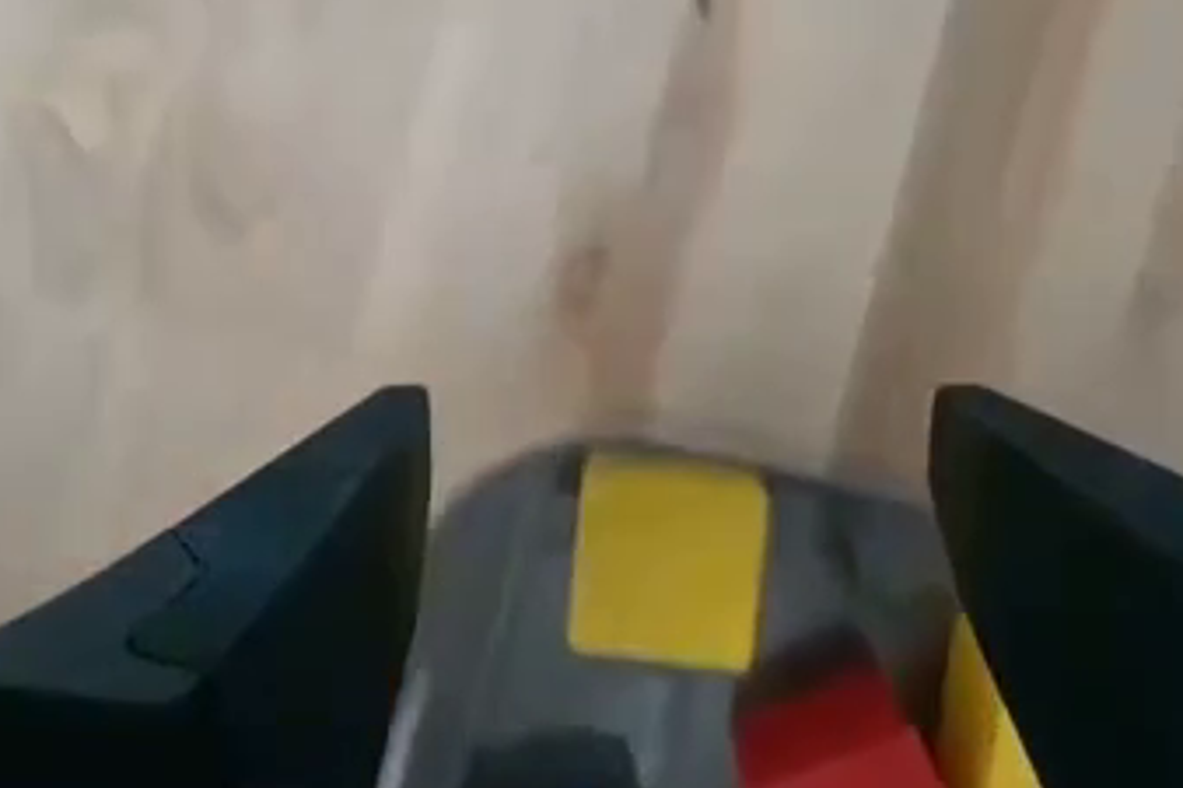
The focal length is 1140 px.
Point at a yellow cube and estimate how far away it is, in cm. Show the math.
Position in the image: (670, 548)
Opposite edges: (657, 661), (680, 459)
Apparent size = sqrt((680 - 657)**2 + (661 - 459)**2) = 203 px
True size ~ 3.2 cm
Distance from the camera = focal length * true size / apparent size = 1140 * 3.2 / 203 = 18.0 cm
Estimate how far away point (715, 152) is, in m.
0.216
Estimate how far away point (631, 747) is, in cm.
21.6
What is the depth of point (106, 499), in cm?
22.3
